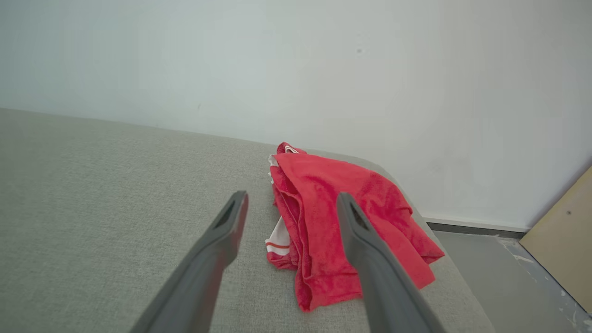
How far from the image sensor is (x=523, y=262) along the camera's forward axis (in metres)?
0.815

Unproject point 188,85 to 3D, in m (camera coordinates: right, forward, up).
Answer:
(-0.263, 0.555, 0.198)

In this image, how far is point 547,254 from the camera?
801 mm

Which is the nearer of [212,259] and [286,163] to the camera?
[212,259]

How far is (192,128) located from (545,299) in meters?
1.220

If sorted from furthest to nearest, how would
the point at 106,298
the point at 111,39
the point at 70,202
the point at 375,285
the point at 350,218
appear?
the point at 111,39
the point at 70,202
the point at 106,298
the point at 350,218
the point at 375,285

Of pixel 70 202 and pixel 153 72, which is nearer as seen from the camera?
pixel 70 202

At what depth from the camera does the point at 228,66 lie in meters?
0.536

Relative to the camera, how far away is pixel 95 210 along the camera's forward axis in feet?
0.773

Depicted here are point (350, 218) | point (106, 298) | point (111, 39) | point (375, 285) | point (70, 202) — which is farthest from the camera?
point (111, 39)

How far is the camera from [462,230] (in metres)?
0.889

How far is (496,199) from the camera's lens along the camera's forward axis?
0.800 metres

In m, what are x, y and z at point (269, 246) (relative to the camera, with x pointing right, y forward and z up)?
(-0.026, 0.232, -0.082)

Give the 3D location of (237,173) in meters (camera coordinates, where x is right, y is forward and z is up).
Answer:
(-0.086, 0.339, -0.011)

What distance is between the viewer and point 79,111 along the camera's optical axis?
1.892 ft

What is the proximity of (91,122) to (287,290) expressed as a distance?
0.464 meters

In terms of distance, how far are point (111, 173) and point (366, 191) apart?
31.6cm

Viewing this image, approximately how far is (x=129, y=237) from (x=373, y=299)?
243 mm

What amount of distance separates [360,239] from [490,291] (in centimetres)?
94.5

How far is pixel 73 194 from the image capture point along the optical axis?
24.8cm

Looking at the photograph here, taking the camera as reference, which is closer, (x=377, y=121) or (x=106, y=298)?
(x=106, y=298)

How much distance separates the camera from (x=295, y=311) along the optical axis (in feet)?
0.665

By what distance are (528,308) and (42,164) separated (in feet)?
3.937
